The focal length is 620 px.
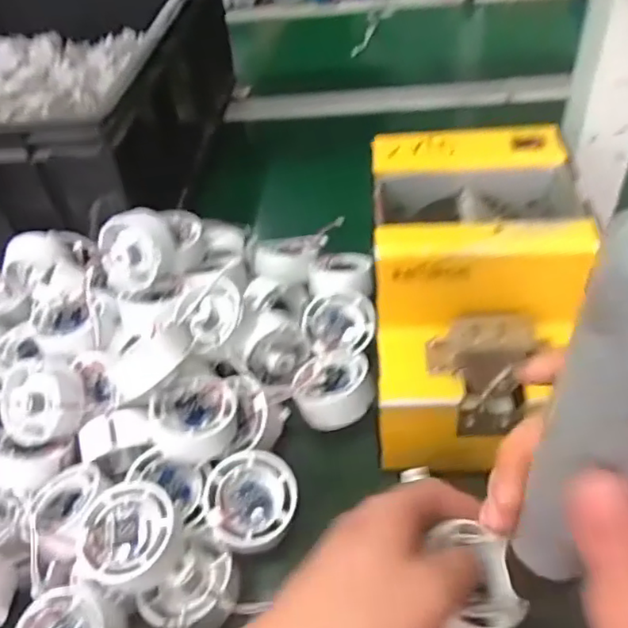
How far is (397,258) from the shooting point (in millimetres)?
350

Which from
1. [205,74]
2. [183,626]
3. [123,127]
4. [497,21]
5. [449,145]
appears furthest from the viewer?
[497,21]

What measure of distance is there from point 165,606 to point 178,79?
1.720 feet

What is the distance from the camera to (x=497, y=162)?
405 mm

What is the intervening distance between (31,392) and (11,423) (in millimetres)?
32

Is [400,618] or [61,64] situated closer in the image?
[400,618]

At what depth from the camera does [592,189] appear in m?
0.453

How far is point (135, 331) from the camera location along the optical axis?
0.461 metres

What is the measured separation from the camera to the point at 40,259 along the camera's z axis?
0.516 meters

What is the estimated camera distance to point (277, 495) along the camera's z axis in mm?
371

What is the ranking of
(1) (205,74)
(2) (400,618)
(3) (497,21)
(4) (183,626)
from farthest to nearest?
(3) (497,21) > (1) (205,74) > (4) (183,626) > (2) (400,618)

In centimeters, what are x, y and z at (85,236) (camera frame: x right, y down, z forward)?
(-19.3, -6.5, 52.1)

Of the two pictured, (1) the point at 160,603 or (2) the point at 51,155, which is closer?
(1) the point at 160,603

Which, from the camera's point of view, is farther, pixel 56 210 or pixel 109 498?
pixel 56 210

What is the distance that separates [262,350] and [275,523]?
0.127 metres

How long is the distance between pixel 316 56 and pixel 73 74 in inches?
28.32

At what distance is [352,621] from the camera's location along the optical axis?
0.260 meters

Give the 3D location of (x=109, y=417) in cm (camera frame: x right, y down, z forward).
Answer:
(-13.1, 6.7, 39.8)

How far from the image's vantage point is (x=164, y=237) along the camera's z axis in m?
0.461

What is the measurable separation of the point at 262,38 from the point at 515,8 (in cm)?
55.5

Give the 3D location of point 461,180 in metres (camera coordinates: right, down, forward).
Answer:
(0.098, -0.088, 0.408)

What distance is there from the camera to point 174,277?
1.630ft

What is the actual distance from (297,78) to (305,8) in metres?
0.294
